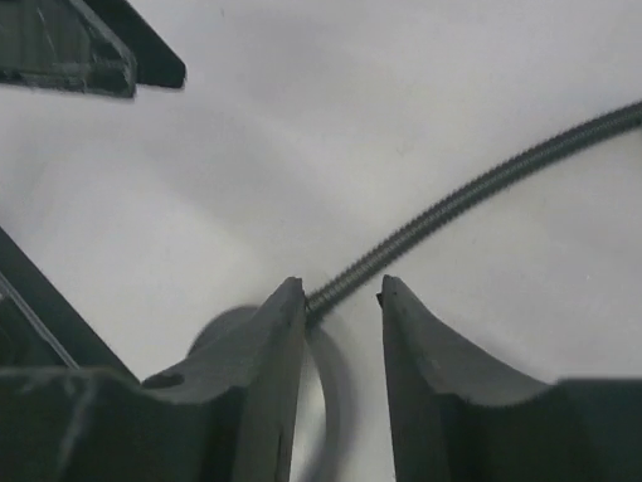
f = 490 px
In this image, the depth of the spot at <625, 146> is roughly 255 millimeters.
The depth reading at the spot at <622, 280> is 237 millimeters.
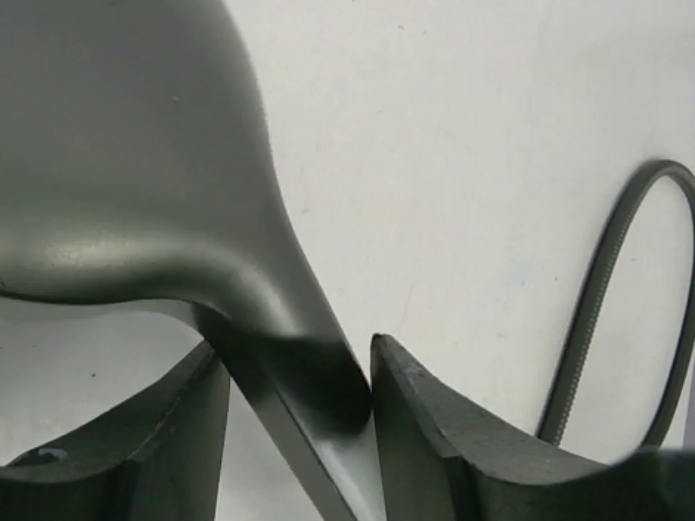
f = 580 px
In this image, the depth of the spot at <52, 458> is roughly 72 millimeters.
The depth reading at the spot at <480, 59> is 291 millimeters.
